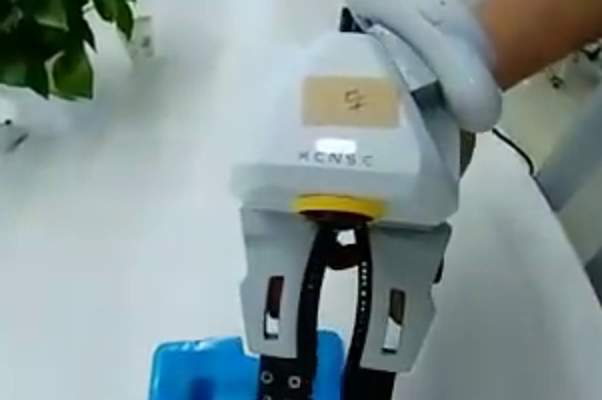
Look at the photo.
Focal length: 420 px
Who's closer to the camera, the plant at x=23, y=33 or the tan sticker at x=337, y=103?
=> the tan sticker
